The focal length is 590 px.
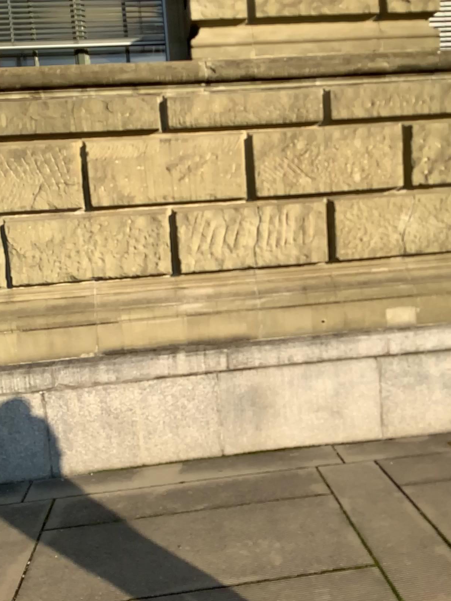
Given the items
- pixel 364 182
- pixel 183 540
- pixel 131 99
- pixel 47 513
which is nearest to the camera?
pixel 183 540

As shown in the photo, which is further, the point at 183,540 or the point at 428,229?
the point at 428,229

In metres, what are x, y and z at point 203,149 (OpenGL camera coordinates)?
(-0.16, 1.07, -4.13)

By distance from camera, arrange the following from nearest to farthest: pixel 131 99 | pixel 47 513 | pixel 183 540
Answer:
pixel 183 540, pixel 47 513, pixel 131 99

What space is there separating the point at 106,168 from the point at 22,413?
5.77ft

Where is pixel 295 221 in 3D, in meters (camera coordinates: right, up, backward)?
(0.51, 0.58, -4.27)

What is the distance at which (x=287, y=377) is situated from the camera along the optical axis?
13.7 ft

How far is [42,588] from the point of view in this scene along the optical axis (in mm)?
2746

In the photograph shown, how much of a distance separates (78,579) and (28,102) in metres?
2.99

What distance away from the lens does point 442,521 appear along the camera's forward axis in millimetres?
3039

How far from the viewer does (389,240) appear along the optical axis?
438 centimetres

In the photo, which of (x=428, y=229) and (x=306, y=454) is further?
(x=428, y=229)

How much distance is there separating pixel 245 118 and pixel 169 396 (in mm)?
2017

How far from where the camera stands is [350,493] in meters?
3.43

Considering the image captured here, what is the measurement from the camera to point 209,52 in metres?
4.13

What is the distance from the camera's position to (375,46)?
4221 millimetres

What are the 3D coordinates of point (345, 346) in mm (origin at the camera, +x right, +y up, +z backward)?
(853, -328, -4170)

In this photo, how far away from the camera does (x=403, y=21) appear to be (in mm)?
4290

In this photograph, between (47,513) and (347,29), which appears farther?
(347,29)

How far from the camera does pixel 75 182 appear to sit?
4.07 metres

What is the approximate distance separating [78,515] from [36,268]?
1.69 m

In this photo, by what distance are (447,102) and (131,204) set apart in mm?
2394

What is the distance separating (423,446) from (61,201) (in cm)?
302
